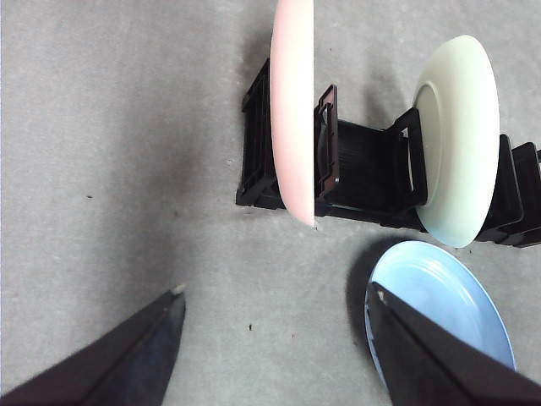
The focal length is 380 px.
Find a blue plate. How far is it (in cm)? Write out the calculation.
Location: (439, 296)
Edges: (386, 252), (506, 330)
Size in the image = √((506 - 386)² + (330 - 252)²) = 143 px
Real size ≈ 15.8 cm
Distance = focal length · real size / size in the image = 380 · 15.8 / 143 = 42.0 cm
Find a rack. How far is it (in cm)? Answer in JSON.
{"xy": [363, 169], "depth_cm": 44.5}
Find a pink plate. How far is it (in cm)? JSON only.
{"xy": [292, 111], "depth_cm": 23.8}
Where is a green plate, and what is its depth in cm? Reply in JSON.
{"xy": [456, 136], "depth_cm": 30.1}
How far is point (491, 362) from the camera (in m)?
0.077
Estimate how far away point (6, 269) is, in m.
0.296
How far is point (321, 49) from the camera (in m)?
0.495
